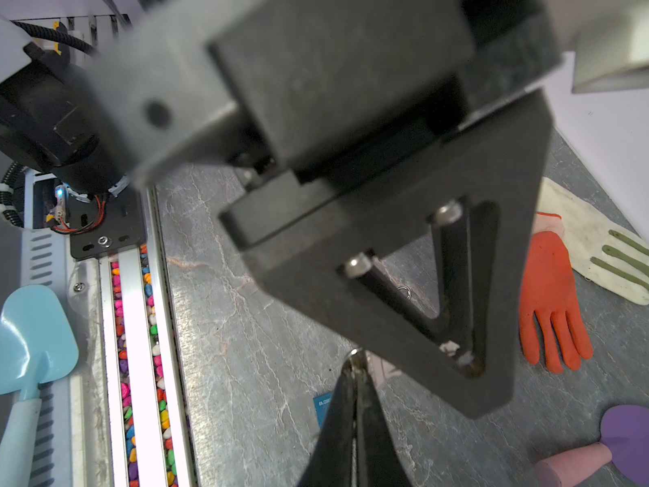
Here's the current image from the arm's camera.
Camera distance of the spot at [201, 252]?
Answer: Around 35.5 cm.
Of the two, the spot at [105, 315] and the spot at [258, 461], which is closest to the camera?
Answer: The spot at [258, 461].
In this image, which is closer: the spot at [115, 203] or the spot at [119, 377]?
Answer: The spot at [119, 377].
What's the as-the-crow-flies distance from the spot at [258, 461] to the spot at [119, 377]?
Answer: Around 16.2 cm.
